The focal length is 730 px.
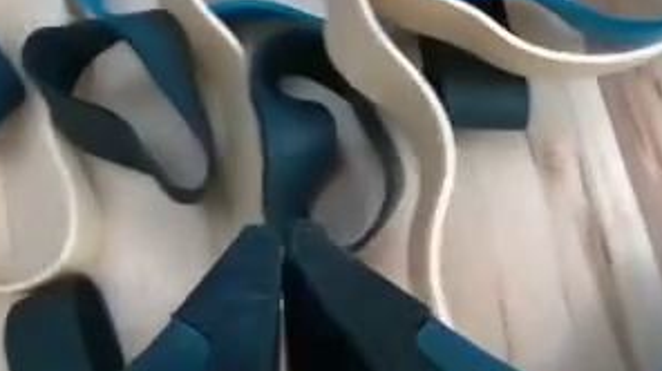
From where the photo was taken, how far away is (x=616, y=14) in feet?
0.574

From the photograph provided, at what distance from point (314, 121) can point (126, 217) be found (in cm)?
5.3

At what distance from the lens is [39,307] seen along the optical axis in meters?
0.158

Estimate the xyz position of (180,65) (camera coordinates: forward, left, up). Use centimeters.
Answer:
(15.8, 3.4, 2.7)

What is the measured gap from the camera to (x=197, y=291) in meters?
0.079

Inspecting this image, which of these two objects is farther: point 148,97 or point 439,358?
point 148,97

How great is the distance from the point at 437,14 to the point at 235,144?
0.180 feet

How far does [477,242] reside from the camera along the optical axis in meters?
0.170

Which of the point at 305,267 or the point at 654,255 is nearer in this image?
the point at 305,267

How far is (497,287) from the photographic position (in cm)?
16.9

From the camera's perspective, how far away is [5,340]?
0.512ft

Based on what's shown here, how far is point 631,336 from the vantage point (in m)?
0.166

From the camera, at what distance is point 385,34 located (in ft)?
0.555

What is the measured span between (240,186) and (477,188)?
5.4 cm

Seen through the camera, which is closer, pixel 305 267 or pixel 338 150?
pixel 305 267

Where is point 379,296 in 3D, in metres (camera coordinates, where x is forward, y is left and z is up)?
(0.081, -0.005, -0.012)

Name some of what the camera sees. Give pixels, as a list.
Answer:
- black band [305,153]

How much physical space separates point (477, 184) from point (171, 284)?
0.075m
